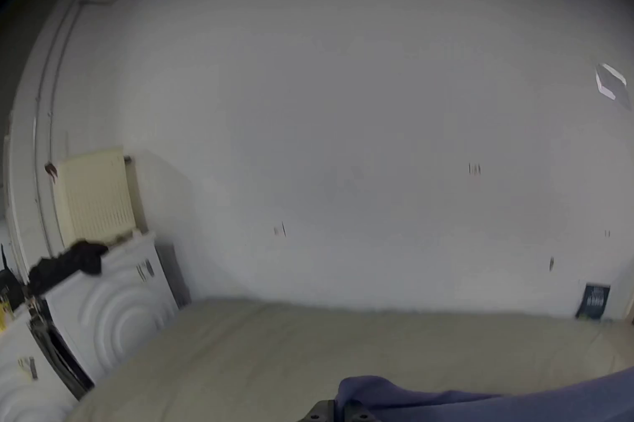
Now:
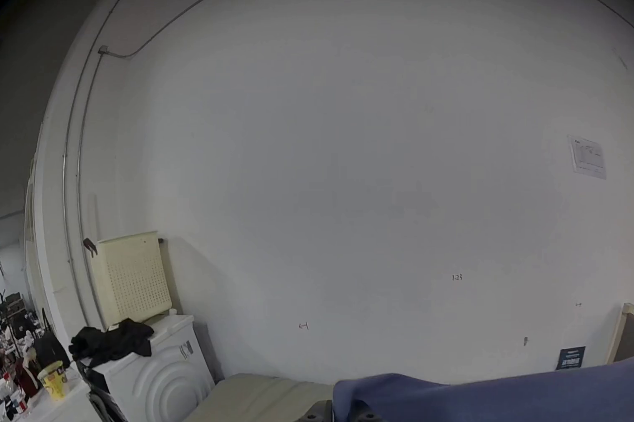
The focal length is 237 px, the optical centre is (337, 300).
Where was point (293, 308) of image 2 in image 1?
[266, 207]
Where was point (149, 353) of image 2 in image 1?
[98, 272]
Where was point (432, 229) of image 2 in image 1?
[438, 106]
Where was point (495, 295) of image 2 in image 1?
[516, 196]
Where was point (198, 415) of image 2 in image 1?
[150, 344]
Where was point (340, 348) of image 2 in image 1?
[322, 256]
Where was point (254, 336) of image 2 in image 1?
[222, 249]
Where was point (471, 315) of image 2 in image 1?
[488, 217]
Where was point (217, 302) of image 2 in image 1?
[183, 214]
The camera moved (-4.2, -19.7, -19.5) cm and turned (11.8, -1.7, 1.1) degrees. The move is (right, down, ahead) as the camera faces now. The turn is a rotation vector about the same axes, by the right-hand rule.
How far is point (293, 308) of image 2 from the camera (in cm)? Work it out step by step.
Match in image 1: (266, 207)
Lens distortion: too large to triangulate
Estimated depth ~ 103.9 cm
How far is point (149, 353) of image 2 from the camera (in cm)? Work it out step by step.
Match in image 1: (98, 272)
Lens distortion: too large to triangulate
Estimated depth ~ 79.2 cm
